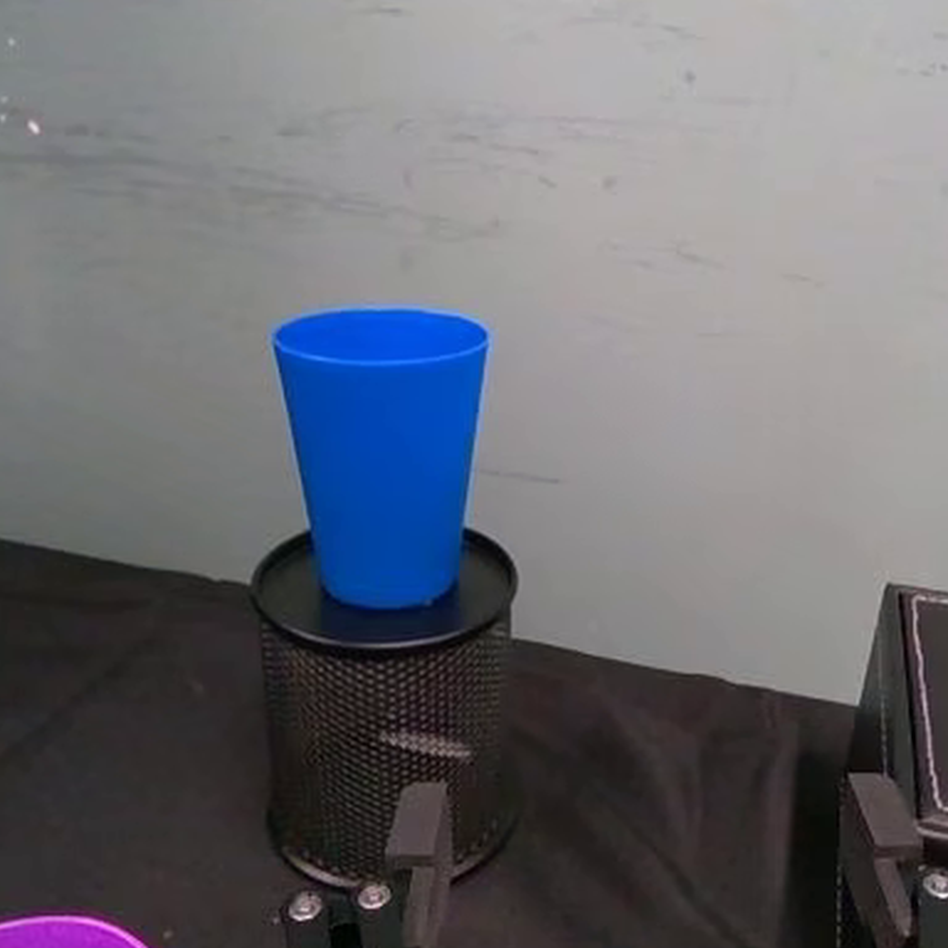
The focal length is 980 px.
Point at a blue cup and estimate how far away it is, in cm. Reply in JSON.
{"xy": [383, 386], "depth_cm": 26.1}
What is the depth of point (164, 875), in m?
0.319
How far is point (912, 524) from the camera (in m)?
0.709
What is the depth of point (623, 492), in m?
0.751
